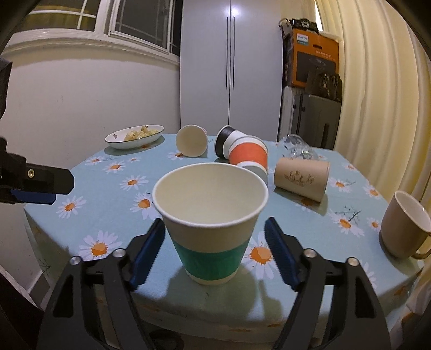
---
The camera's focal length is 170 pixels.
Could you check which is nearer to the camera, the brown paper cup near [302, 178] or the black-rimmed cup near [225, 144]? The nearer one is the brown paper cup.
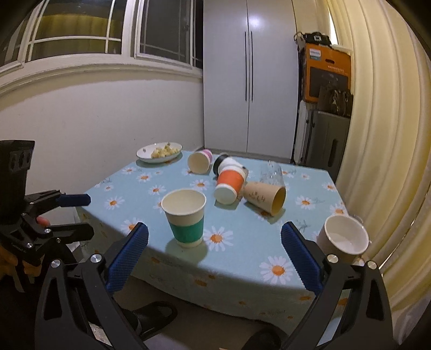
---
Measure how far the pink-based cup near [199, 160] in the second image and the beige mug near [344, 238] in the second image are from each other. I'd say 0.463 m.
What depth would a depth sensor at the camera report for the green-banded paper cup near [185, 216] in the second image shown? Depth: 0.242 m.
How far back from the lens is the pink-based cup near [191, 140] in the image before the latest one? Depth: 0.374 m.
